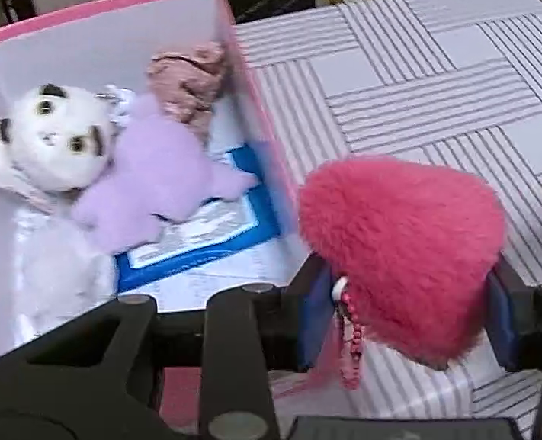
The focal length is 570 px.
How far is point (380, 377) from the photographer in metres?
0.330

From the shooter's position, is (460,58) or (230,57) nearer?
(230,57)

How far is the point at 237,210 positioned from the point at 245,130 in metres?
0.064

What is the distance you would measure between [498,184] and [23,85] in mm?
391

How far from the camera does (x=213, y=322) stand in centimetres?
10.4

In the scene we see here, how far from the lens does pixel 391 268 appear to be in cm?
14.1

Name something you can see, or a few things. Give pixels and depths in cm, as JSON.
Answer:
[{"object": "pink heart plush", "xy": [399, 257], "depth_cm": 14.0}]

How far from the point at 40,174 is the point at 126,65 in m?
0.143

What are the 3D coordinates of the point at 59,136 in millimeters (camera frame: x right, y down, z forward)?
(-134, -47, 338)

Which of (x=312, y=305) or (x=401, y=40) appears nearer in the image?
(x=312, y=305)

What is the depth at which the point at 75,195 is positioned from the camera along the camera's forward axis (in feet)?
1.227

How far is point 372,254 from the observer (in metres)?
0.143

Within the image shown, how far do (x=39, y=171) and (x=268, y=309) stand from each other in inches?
10.68

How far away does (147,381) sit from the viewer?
0.091 meters

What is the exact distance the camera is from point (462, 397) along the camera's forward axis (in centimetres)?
32.0

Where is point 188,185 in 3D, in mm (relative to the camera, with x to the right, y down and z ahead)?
(-55, -22, 375)

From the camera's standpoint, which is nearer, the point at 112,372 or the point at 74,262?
the point at 112,372

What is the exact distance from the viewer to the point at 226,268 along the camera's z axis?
381 millimetres
